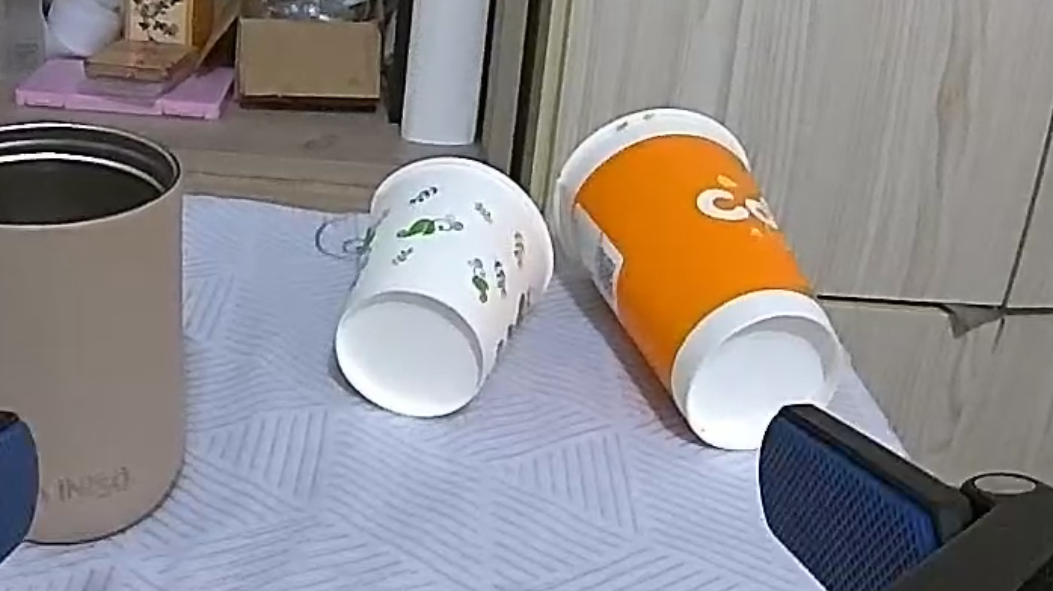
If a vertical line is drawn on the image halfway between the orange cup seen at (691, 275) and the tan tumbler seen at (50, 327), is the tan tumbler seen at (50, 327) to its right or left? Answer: left
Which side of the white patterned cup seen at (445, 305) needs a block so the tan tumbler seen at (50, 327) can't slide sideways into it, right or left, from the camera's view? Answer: left
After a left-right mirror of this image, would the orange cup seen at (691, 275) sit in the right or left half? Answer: left
